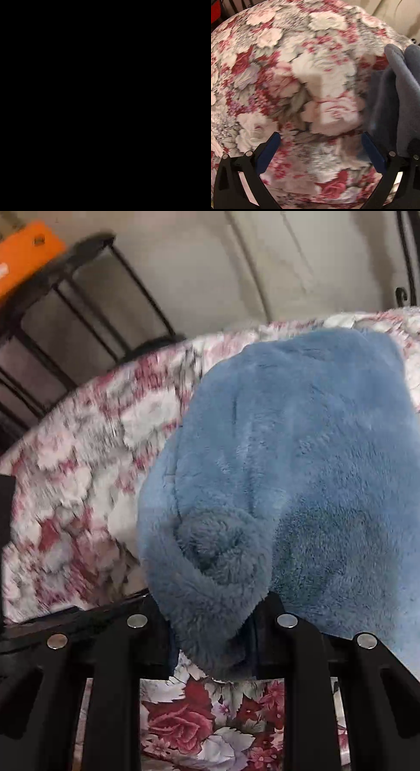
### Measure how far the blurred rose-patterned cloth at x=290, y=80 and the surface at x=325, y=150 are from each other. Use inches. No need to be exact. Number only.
5

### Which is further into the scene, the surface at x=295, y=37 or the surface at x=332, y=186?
surface at x=295, y=37

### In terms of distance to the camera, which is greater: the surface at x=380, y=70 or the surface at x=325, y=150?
surface at x=380, y=70

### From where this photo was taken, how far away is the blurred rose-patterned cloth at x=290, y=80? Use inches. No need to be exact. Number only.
7

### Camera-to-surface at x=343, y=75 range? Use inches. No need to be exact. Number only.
7

